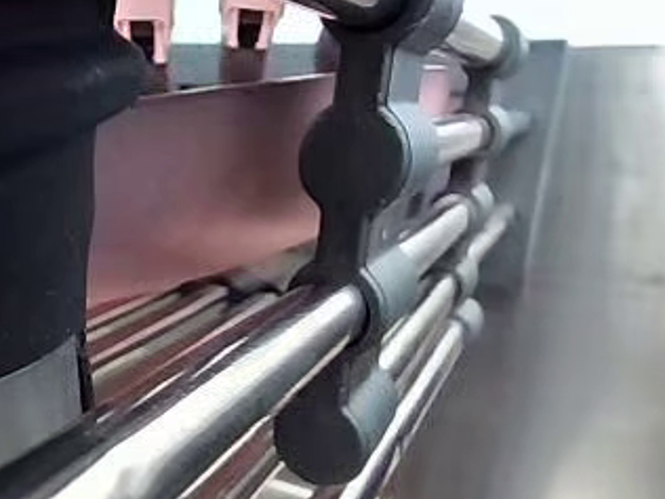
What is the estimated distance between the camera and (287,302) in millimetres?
95

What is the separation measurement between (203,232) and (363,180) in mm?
32

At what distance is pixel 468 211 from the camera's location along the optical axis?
0.545ft

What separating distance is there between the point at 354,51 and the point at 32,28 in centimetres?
5.6

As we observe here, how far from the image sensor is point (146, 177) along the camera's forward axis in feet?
0.324

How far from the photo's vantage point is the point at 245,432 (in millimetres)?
72

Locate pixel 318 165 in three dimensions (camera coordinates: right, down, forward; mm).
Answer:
(-2, -13, 100)

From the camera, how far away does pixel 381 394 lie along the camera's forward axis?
112mm

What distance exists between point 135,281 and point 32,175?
5.7 cm

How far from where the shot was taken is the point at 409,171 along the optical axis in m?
0.097

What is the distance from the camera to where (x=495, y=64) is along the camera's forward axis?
174mm

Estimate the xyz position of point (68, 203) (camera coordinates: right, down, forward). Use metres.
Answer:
(-0.025, -0.004, 0.056)

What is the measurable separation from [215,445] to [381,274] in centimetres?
4.6

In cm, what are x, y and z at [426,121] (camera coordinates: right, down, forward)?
(1.4, -2.0, 10.5)

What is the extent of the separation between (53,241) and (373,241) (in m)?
0.056

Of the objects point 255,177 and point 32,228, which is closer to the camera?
point 32,228

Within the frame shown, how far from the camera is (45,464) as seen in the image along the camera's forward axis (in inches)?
1.94

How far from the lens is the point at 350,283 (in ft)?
0.331

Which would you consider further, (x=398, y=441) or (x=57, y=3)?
(x=398, y=441)

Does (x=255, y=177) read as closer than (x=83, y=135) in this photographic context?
No
